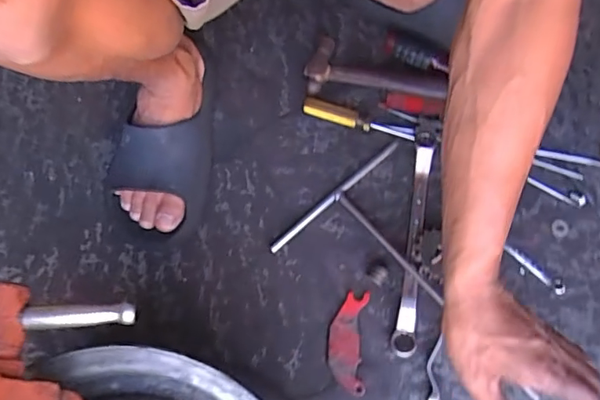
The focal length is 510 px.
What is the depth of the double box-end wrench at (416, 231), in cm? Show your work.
Opposite edges: (424, 131), (401, 357)
Physical span across the view ≈ 25.1 cm
Span in the image = √((424 - 401)² + (357 - 131)²) = 227 px
Distance from the camera = focal length × physical span / span in the image = 510 × 25.1 / 227 = 56.4 cm
